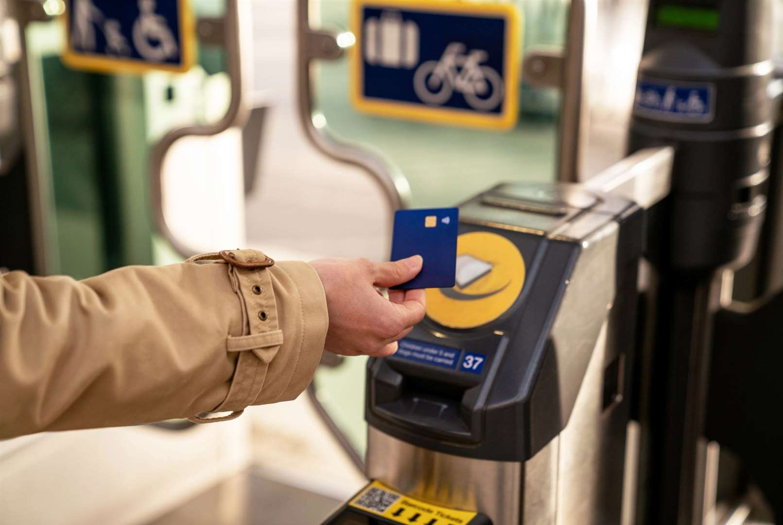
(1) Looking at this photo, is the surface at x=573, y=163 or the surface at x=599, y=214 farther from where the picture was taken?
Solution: The surface at x=573, y=163.
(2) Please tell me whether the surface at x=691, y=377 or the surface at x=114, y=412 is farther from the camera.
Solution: The surface at x=691, y=377.
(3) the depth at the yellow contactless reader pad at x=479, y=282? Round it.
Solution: ~1.3 meters.
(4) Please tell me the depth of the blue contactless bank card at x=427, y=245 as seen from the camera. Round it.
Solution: ~1.3 meters.
